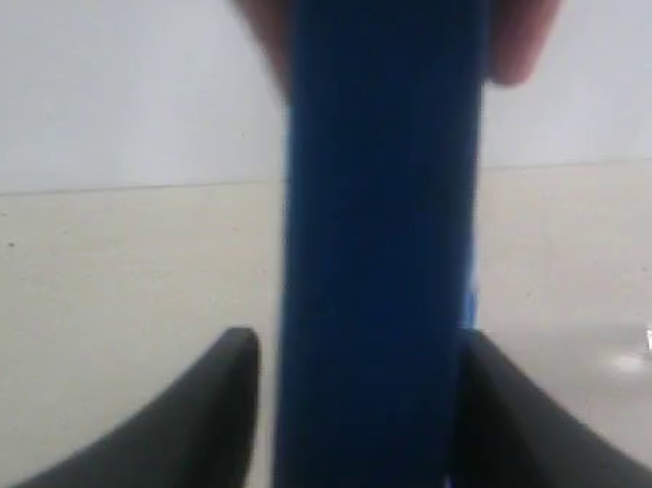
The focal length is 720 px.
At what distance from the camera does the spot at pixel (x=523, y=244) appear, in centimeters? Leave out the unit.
60.6
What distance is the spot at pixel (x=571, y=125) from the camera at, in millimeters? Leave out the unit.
652
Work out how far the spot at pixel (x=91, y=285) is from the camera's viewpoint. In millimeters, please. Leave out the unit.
502
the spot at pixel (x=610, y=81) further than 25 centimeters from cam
yes
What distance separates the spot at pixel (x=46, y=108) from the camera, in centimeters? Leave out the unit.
49.3
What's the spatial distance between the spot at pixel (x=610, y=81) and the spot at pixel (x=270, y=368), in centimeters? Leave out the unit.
38.3
